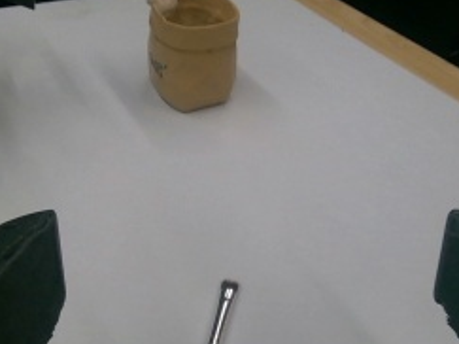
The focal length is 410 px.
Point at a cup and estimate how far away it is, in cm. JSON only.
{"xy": [193, 31], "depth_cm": 30.2}
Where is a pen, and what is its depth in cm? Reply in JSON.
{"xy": [229, 286], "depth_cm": 24.0}
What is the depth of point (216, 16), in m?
0.346
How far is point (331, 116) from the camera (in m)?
0.366
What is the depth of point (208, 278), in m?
0.244
